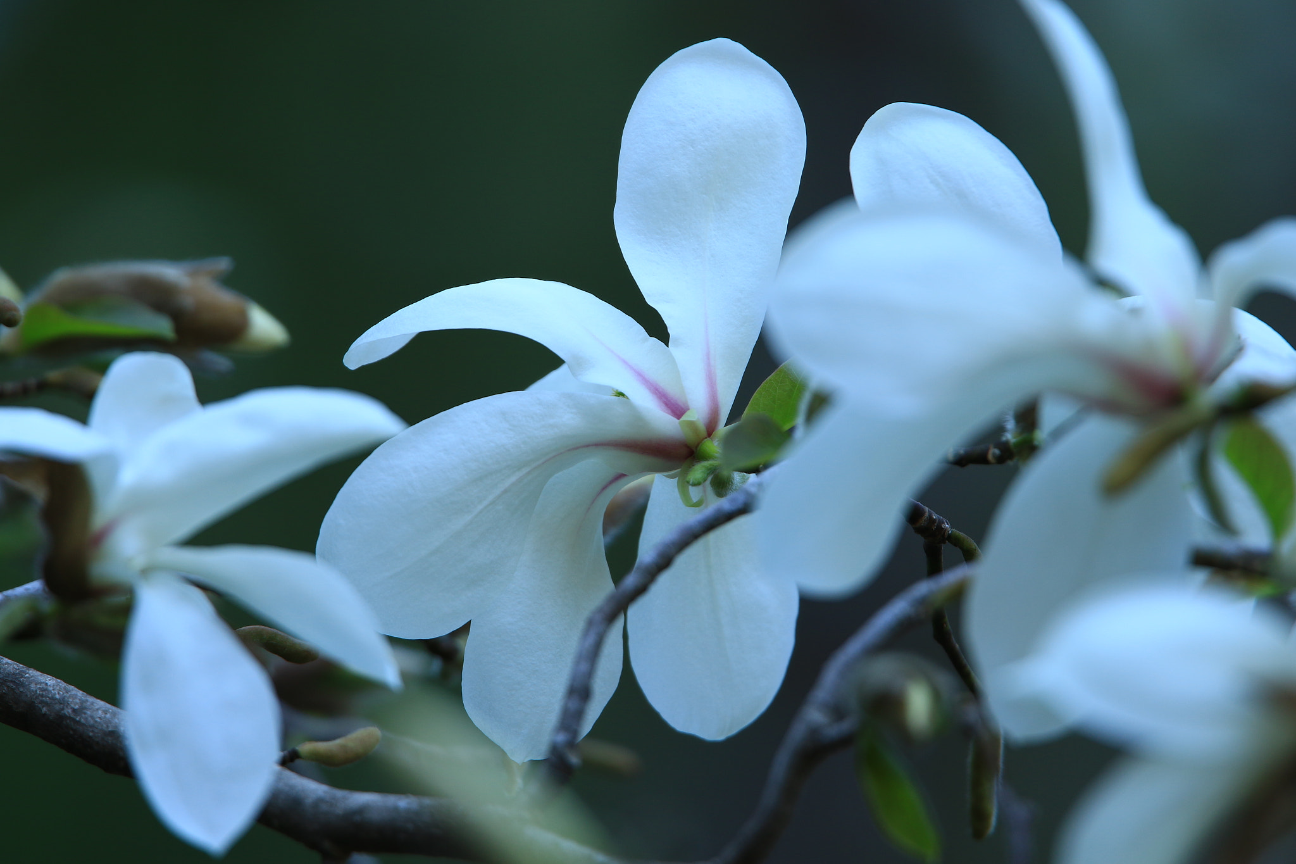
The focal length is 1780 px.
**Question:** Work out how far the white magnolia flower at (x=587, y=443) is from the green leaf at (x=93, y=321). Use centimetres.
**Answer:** 8.6 cm

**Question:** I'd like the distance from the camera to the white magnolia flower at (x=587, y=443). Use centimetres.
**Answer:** 26.0 cm

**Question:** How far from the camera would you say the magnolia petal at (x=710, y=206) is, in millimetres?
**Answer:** 265 mm

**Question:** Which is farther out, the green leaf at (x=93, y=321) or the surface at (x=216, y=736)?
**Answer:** the green leaf at (x=93, y=321)

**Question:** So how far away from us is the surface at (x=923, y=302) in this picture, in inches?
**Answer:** 7.4 in

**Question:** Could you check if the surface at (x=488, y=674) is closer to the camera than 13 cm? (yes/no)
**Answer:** no

